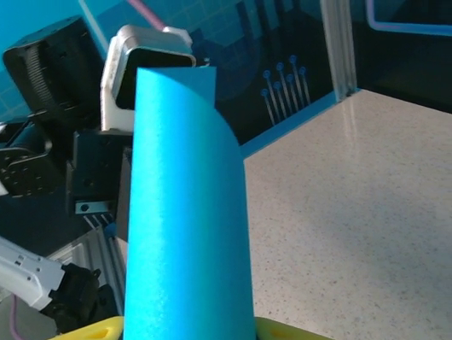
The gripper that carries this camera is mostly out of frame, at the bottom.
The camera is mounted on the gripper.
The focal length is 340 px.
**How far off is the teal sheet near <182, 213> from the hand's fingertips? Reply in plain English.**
approx 4 centimetres

